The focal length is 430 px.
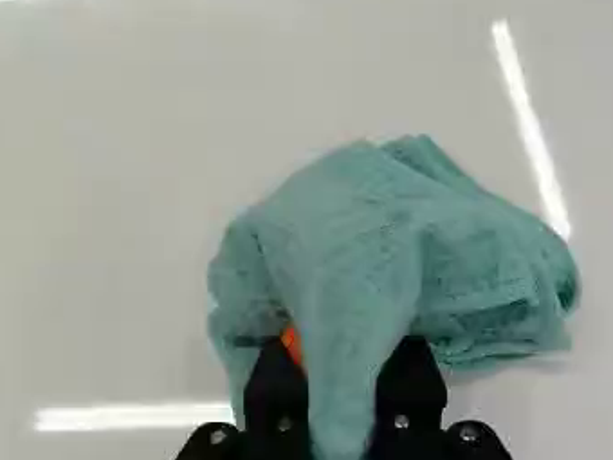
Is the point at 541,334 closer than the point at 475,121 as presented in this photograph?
Yes

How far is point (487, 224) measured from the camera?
0.556ft

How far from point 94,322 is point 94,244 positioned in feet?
0.16

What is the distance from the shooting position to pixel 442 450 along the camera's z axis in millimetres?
116

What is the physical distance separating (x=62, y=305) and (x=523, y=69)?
1.083 ft

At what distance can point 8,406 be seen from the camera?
0.706 feet

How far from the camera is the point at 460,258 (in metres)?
0.17

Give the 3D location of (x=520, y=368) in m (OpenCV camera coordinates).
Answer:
(0.101, 0.066, 0.193)

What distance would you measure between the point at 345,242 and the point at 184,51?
268mm

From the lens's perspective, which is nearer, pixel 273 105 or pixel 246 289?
pixel 246 289

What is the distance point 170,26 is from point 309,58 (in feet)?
0.41

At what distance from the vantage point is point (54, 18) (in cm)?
39.5

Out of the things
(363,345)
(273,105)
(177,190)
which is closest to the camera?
(363,345)

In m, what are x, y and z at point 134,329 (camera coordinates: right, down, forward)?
(-0.089, 0.052, 0.229)

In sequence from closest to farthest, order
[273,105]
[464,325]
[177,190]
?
[464,325] < [177,190] < [273,105]

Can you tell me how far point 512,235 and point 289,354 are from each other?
0.341ft

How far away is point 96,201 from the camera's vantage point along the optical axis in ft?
0.91

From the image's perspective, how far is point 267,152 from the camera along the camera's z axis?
284 millimetres

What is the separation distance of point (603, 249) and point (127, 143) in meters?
0.30

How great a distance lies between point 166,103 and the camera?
0.32 m

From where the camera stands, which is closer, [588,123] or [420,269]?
[420,269]

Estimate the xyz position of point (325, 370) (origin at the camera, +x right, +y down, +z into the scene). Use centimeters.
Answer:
(0.6, 4.2, 12.6)

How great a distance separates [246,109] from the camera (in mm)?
308
